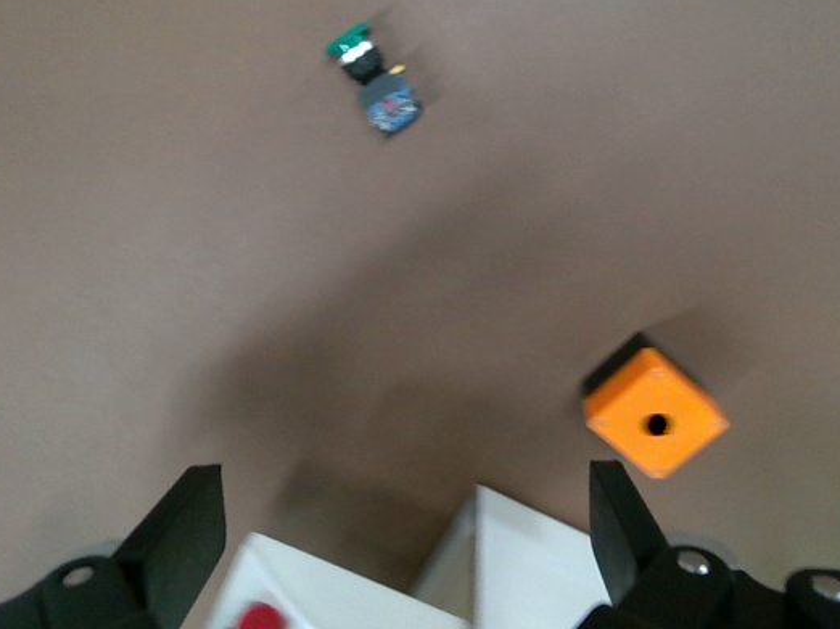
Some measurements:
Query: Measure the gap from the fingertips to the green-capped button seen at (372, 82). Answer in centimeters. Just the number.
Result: 33.8
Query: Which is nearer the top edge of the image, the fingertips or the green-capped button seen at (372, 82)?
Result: the green-capped button seen at (372, 82)
